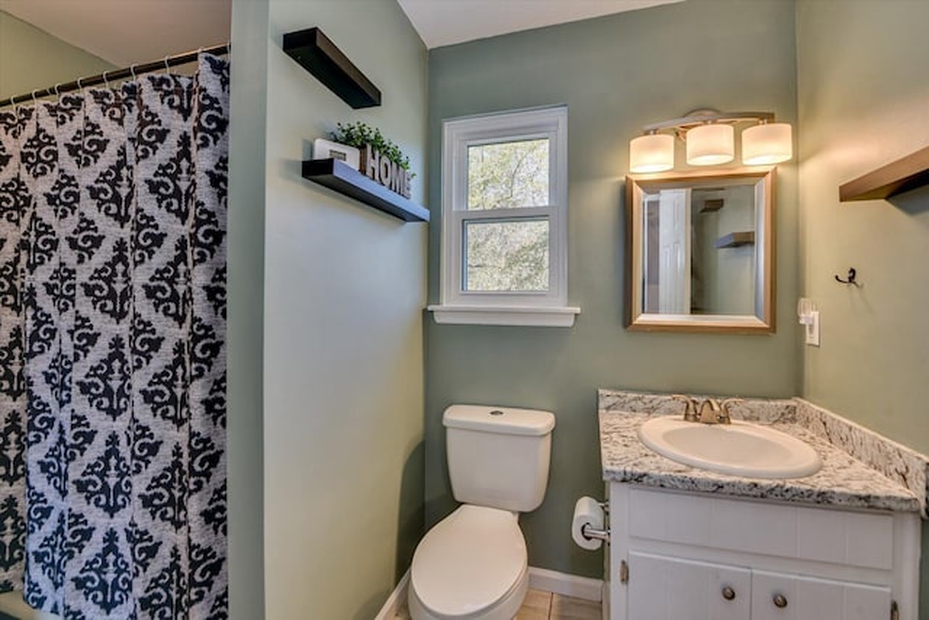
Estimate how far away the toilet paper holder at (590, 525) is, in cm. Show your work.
Endpoints: (590, 497), (590, 540)
Actual size ~ 13.2 cm
Apparent size = 540 - 497 = 43 px
Focal length ~ 380 px
Distance from the camera = focal length * actual size / apparent size = 380 * 13.2 / 43 = 116.7 cm
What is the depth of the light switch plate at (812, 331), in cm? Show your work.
Endpoints: (810, 311), (812, 345)
Actual size ~ 12.5 cm
Apparent size = sqrt((812 - 810)**2 + (345 - 311)**2) = 34 px
Distance from the camera = focal length * actual size / apparent size = 380 * 12.5 / 34 = 139.7 cm
